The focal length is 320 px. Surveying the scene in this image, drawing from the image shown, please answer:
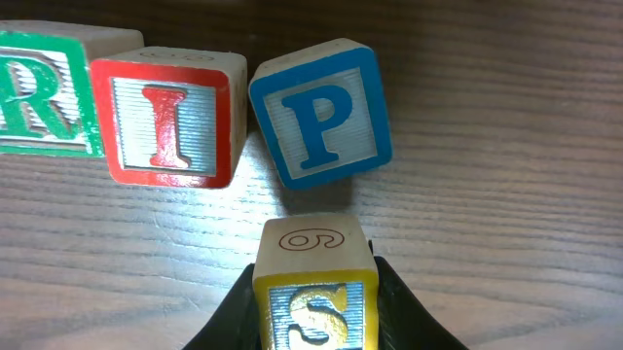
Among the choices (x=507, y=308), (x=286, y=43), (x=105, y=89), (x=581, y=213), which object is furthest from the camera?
(x=507, y=308)

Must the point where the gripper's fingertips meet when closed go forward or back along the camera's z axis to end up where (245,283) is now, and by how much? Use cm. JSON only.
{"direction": "back", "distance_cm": 1.9}

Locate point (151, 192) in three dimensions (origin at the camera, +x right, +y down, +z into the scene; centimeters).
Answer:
(-5.7, 0.7, 11.5)

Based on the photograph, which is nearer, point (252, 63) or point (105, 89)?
point (105, 89)

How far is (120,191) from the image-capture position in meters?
0.114

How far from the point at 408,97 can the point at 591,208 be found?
0.096 metres

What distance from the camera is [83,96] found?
0.229ft

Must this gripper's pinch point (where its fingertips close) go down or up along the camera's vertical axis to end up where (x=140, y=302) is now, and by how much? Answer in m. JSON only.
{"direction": "down", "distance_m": 0.023}

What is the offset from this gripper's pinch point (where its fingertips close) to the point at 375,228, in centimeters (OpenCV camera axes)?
(2.7, -1.2, 3.3)

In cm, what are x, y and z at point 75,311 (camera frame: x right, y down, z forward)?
(-10.4, 6.2, 13.9)

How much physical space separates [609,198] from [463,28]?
98 mm

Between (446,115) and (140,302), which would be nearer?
(446,115)

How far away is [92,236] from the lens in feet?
0.401

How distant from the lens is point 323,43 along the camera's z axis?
0.094 meters

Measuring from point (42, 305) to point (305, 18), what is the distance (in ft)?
0.529

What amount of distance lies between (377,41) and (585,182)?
0.102 meters

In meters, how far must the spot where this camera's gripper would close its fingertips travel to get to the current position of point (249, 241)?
0.041

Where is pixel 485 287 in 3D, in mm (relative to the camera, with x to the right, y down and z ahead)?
(83, 53, 147)

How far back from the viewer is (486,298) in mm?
150

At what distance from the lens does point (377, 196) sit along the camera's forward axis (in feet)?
0.397

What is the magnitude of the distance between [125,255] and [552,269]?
0.617ft

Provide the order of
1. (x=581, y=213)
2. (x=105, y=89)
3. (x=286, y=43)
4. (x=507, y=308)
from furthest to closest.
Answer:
(x=507, y=308), (x=581, y=213), (x=286, y=43), (x=105, y=89)

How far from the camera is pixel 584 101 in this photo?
0.355 feet

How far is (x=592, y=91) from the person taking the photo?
10.7 cm

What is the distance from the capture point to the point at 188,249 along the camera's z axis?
128 mm

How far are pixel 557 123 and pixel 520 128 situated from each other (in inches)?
0.52

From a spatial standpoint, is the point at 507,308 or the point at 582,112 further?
the point at 507,308
